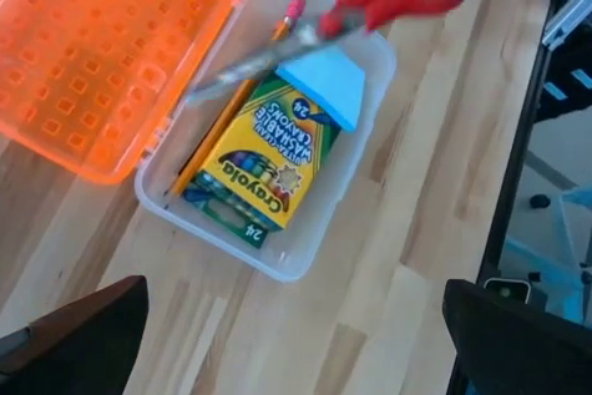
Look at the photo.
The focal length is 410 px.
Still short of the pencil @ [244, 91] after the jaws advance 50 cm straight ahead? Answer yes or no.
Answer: no
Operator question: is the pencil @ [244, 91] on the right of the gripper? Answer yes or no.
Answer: no
